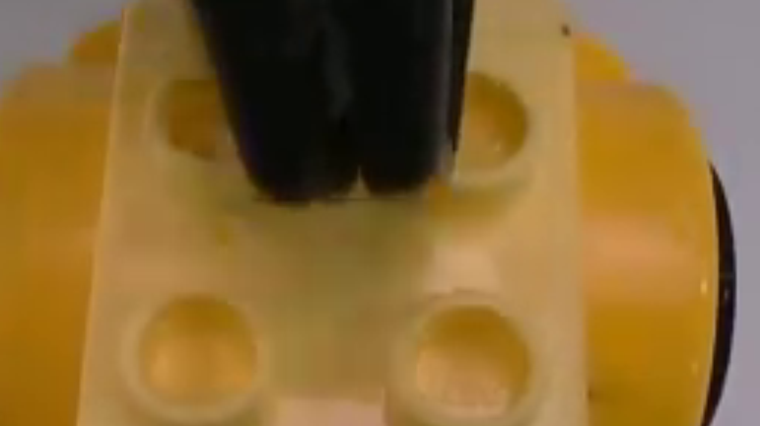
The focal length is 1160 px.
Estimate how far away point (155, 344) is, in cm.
7.1
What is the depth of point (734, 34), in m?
0.124
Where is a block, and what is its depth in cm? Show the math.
Position in the image: (344, 383)
Endpoints: (92, 284), (577, 292)
Apparent span = sqrt((577 - 92)**2 + (292 - 284)**2) = 485 px
Physical span ~ 3.0 cm
Depth = focal length * physical span / apparent span = 1160 * 3.0 / 485 = 7.2 cm
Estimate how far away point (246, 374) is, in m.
0.071
